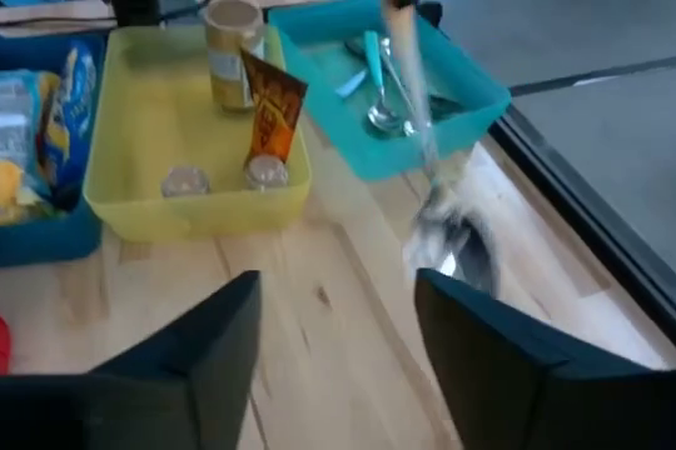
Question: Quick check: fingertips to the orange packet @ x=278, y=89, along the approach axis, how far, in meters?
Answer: approx. 0.27 m

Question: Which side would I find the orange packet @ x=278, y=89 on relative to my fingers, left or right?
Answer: left

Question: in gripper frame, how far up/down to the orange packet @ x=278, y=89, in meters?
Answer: up 0.04 m

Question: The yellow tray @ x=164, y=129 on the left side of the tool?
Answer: yes

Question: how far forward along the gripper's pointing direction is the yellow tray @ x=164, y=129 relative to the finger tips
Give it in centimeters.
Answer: approx. 37 cm

